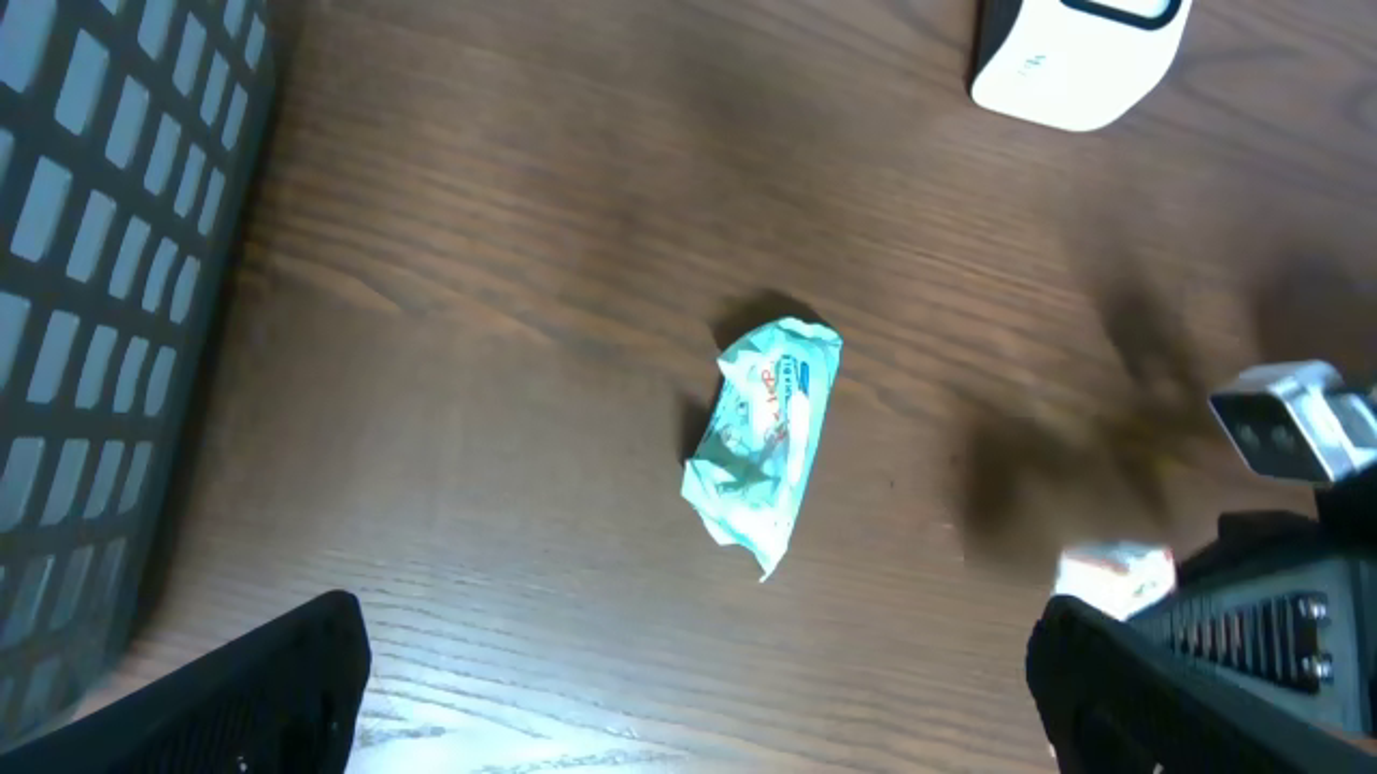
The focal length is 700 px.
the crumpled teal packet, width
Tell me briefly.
Roughly 5.1 centimetres.

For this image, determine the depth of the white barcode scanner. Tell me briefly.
The white barcode scanner sits about 35.5 centimetres away.

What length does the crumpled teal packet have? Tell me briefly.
close to 11.3 centimetres

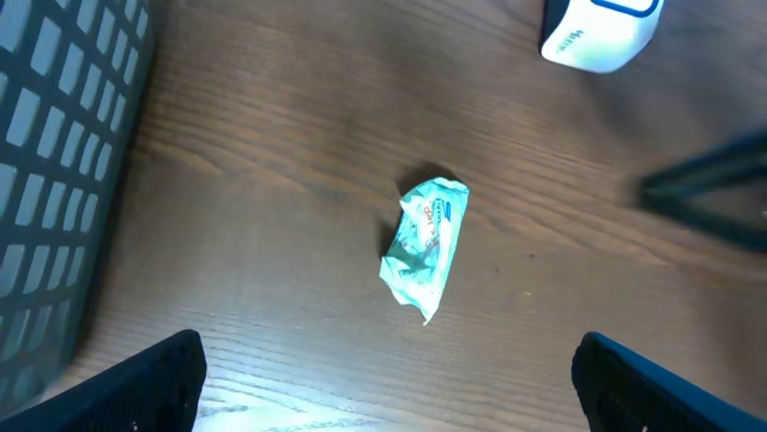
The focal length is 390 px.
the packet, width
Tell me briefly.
Roughly 5.1 centimetres.

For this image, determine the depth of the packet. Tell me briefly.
The packet sits about 32.5 centimetres away.

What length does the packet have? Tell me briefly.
close to 11.3 centimetres

